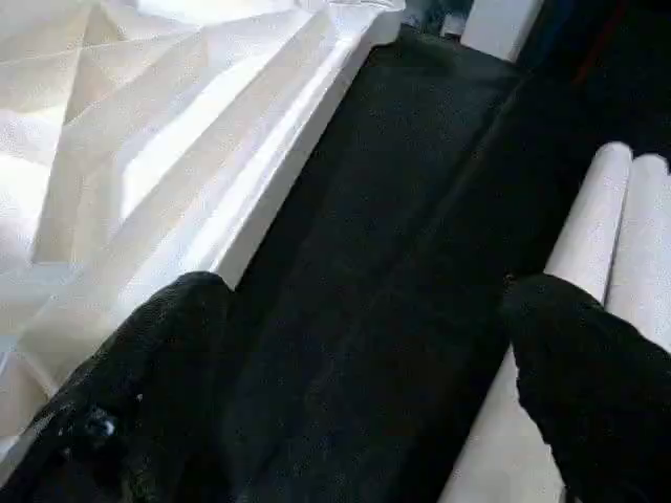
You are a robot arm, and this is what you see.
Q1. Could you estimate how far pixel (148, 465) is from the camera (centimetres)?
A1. 6.3 cm

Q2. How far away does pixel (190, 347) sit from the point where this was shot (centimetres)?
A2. 7.7 cm

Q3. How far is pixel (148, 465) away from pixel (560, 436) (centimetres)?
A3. 7.1 cm

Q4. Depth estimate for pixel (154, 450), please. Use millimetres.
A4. 65 mm

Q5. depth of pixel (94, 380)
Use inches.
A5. 2.4 in

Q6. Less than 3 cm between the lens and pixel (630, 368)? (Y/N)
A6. N

